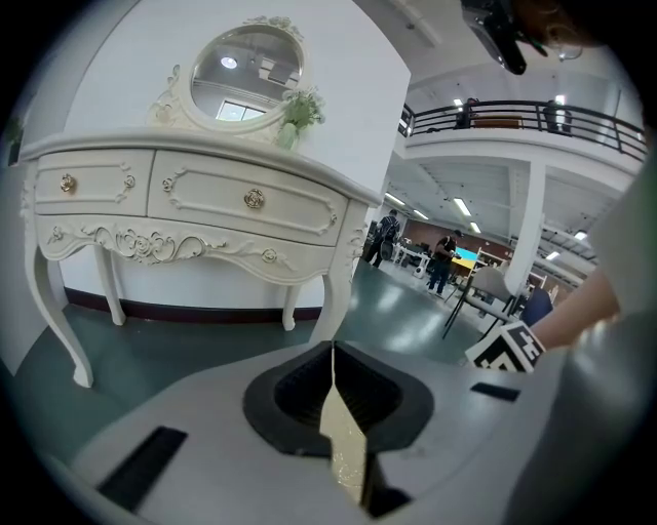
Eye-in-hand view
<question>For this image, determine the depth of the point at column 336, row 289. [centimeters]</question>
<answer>42.5 cm</answer>
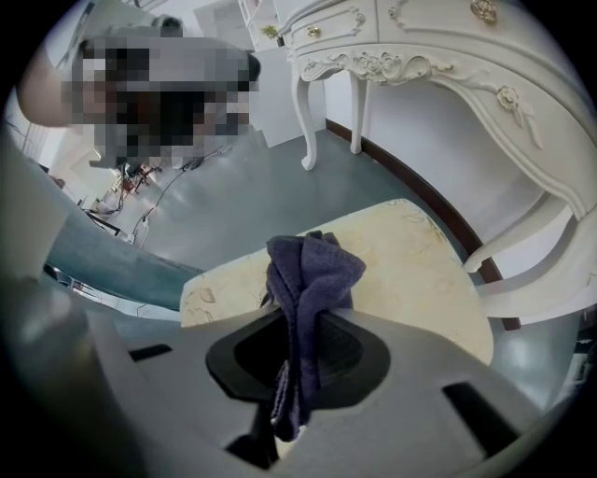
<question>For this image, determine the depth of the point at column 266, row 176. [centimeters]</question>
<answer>92.5 cm</answer>
